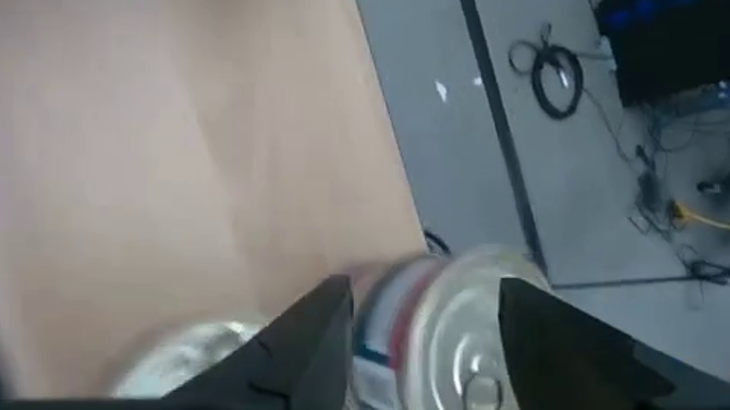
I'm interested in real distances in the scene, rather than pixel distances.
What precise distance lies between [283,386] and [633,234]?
222.3cm

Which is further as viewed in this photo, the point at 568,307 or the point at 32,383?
the point at 32,383

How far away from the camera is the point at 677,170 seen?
2.218 metres

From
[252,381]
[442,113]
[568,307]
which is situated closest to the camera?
[252,381]

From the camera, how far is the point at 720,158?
8.097 feet

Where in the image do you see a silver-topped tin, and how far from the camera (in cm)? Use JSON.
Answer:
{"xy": [477, 384], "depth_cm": 16.6}

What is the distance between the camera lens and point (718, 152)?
2.466m

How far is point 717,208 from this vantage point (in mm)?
2383

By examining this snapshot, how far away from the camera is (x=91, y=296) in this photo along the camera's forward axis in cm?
18.6

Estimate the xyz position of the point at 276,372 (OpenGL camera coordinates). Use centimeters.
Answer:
(-1.1, -2.2, -6.4)

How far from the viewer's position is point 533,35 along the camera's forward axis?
5.780 ft

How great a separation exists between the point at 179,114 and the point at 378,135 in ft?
0.329

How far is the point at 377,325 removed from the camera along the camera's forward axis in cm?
17.7

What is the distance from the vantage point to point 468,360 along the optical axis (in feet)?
0.542

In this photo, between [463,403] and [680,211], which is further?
[680,211]

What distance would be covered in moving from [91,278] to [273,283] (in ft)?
0.235

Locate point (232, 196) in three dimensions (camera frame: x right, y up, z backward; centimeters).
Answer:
(-5.8, 0.4, -21.9)

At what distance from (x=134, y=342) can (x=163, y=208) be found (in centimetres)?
5.3
